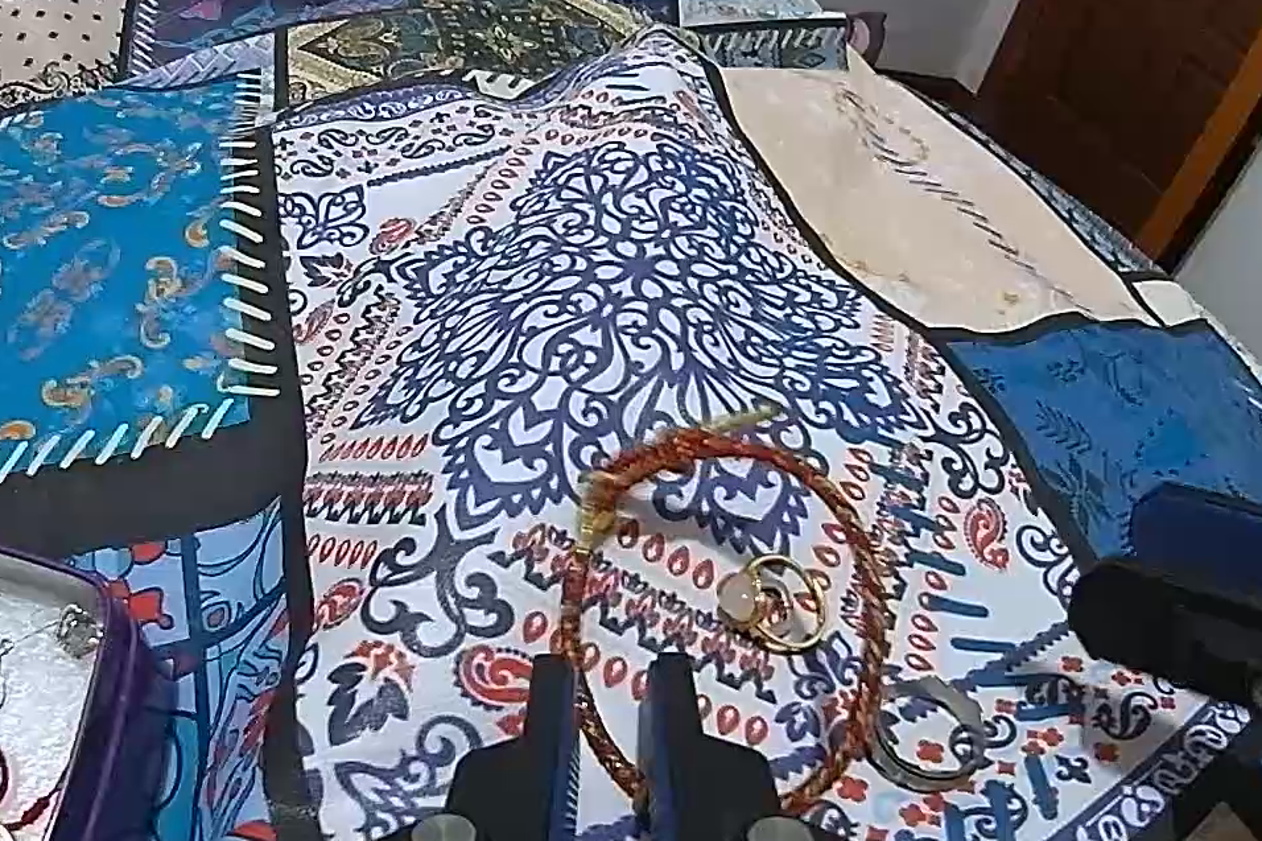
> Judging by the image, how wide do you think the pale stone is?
2.1cm
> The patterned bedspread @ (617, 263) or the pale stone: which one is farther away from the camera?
the patterned bedspread
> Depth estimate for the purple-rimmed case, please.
11.4cm
